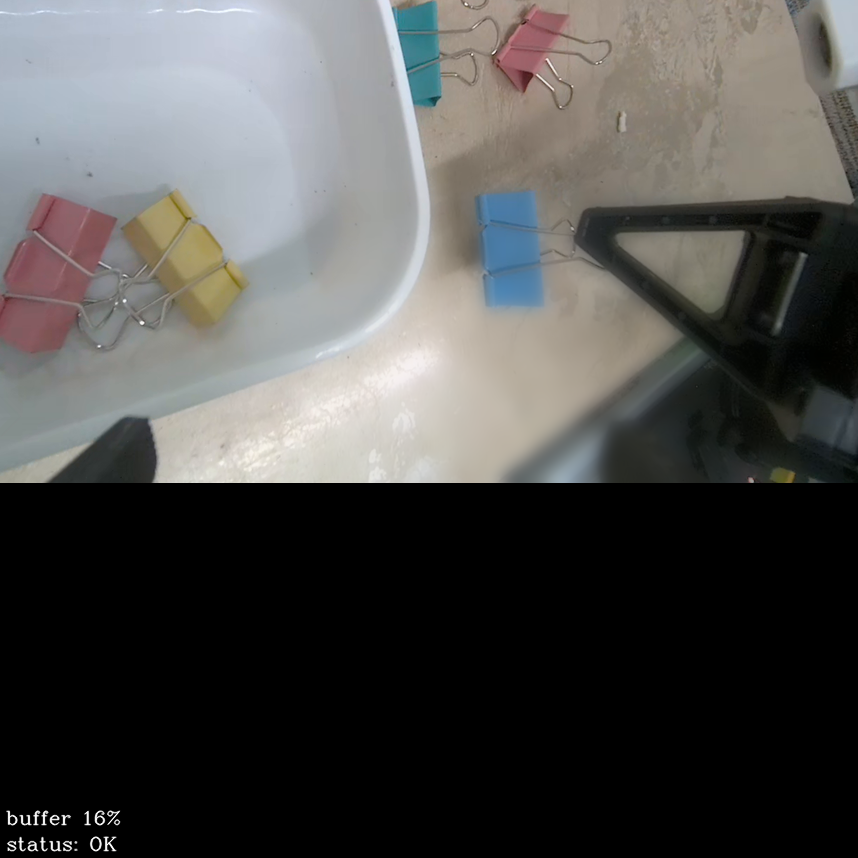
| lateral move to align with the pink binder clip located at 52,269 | 12.3 centimetres to the left |
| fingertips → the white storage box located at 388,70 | 13.0 centimetres |
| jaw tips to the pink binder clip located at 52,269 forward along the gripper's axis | 7.9 centimetres |
